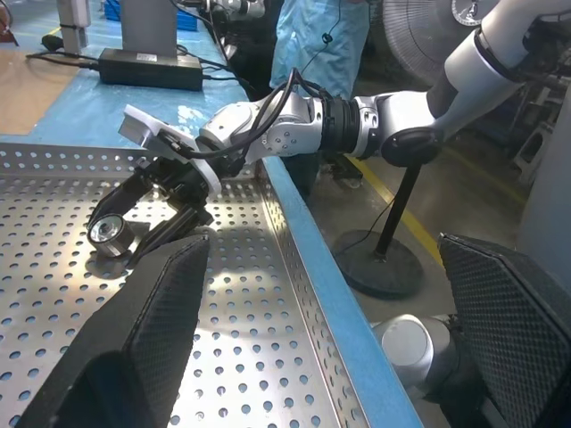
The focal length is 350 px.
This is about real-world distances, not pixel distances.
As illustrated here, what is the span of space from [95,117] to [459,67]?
20.91 inches

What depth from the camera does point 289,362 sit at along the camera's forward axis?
0.25 meters

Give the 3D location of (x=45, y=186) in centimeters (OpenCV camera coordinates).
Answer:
(-27.0, -3.3, 38.8)

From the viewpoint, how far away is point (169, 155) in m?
0.32

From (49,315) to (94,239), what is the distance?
0.240 feet

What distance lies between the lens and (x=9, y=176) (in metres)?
0.39

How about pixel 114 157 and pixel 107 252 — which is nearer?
pixel 107 252

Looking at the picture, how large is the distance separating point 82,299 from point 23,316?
0.04 m

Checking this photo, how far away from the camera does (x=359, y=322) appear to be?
295mm

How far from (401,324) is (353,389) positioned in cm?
23.0

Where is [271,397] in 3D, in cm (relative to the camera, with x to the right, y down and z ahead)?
(-0.9, 12.0, 23.1)

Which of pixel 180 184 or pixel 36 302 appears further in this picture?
pixel 180 184

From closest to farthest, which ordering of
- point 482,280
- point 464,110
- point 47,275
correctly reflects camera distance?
point 482,280 → point 47,275 → point 464,110

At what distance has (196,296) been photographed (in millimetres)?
91

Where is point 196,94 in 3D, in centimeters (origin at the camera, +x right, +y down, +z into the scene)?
(-18.9, -25.9, 74.1)

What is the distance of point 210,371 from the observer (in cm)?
23.9

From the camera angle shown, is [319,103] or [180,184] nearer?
[180,184]

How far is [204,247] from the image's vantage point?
0.316ft

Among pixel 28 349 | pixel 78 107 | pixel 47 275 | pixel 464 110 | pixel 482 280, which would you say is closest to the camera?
pixel 482 280

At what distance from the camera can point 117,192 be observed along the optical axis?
1.095 ft

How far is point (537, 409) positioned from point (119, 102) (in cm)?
71.4

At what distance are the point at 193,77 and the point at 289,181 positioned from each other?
0.42 metres

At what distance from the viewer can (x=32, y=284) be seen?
10.85 inches
